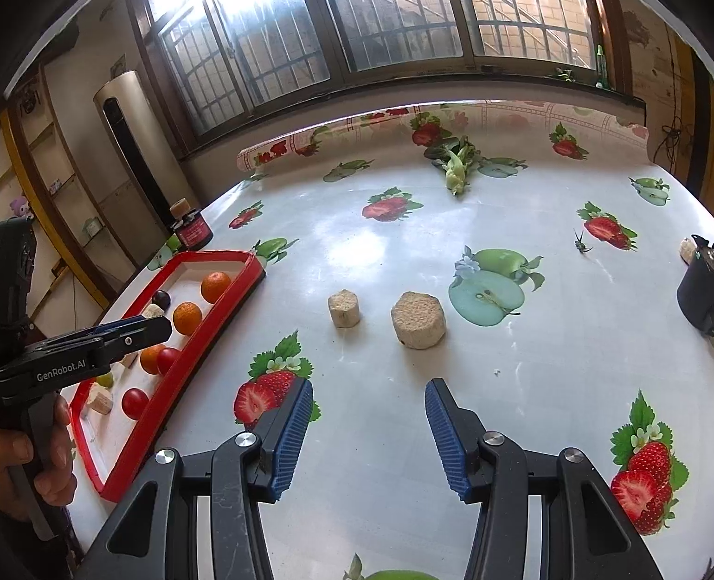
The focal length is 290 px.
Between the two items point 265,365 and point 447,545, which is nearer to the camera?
point 447,545

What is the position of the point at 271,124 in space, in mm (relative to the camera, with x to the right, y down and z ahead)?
(-483, -935, 1365)

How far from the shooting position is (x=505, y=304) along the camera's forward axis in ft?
0.64

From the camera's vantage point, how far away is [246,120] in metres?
1.49

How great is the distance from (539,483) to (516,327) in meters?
0.14

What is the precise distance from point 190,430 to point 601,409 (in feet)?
0.99

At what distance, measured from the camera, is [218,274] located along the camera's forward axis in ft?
0.93

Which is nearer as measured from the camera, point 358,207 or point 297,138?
point 358,207

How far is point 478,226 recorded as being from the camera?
10.64 inches

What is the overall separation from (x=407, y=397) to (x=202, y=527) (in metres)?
0.18

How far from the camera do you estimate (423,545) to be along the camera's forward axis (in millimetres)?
99

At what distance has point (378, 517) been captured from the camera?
0.12m

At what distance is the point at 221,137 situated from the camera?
1531mm

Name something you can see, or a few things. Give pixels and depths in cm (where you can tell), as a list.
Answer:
- small chunk (687, 249)
- red-rimmed tray (220, 316): 24.9 cm
- leafy green vegetable (454, 168): 32.5 cm

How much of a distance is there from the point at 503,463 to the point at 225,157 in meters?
2.06

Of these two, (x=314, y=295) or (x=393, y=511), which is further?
(x=314, y=295)

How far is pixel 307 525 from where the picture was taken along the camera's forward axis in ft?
0.39

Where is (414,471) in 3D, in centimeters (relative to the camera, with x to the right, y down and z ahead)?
(3.1, 9.9, 13.2)
